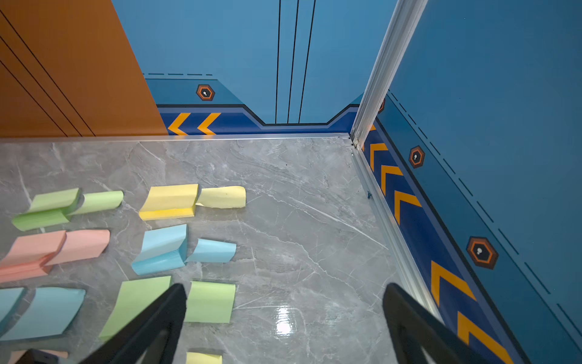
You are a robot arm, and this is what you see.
Looking down the gripper's axis, the fingertips are behind the curled yellow page at (x=170, y=201) by 30.8 cm.
Laterally, the curled yellow page at (x=170, y=201) lies away from the gripper tips by 24.9 cm left.
Measured along the approach axis, the fingertips are short of the blue page at (x=211, y=252) by 22.6 cm.
